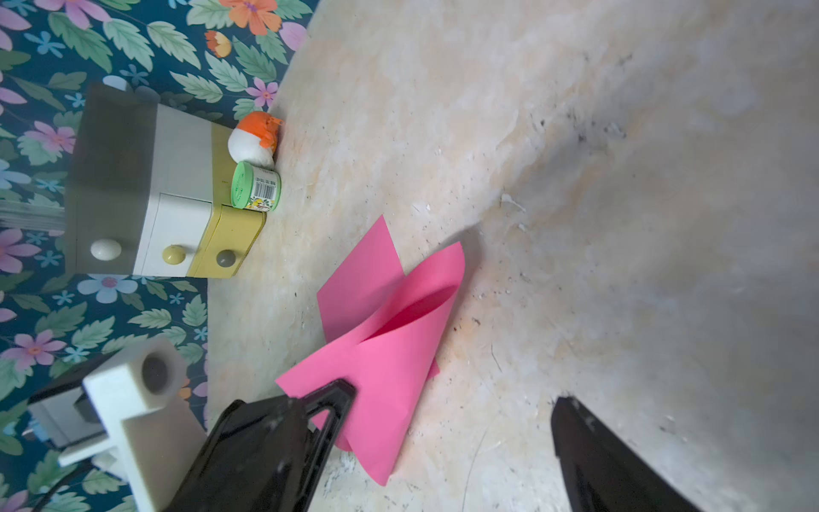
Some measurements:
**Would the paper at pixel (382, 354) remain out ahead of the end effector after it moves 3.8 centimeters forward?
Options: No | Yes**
Yes

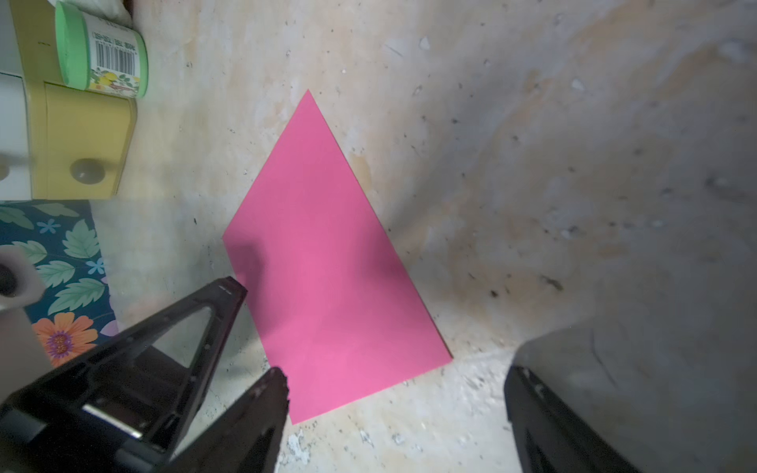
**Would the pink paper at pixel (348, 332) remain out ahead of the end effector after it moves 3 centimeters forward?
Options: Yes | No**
Yes

